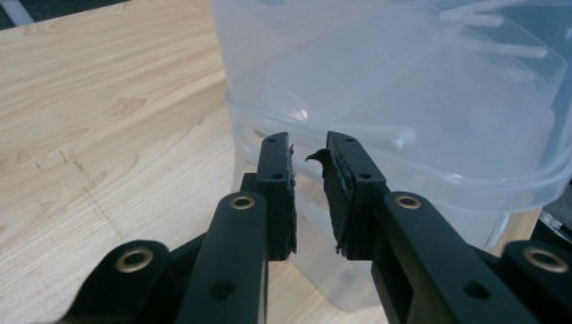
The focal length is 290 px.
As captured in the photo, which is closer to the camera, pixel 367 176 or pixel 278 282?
pixel 367 176

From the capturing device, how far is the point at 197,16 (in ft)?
1.443

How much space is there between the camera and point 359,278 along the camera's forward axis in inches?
10.73

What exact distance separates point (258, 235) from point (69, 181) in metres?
0.280

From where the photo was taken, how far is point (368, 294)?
0.874 feet

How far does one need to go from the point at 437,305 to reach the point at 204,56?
40.7cm

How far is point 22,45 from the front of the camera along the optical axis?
1.114 ft

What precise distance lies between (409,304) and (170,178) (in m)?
0.264

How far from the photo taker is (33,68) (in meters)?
0.326

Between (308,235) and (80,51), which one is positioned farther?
(80,51)

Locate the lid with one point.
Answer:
(406, 88)

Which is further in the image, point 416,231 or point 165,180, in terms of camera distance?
point 165,180

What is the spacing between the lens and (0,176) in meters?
0.257

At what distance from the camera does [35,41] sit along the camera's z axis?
0.347 metres

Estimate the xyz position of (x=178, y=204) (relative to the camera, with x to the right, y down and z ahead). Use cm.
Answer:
(-10.2, 4.0, 27.6)

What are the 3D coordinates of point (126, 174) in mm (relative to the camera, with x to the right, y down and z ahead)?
(-154, 12, 281)

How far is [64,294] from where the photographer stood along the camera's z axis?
0.722 feet

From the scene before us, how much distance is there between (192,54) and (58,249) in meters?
0.272
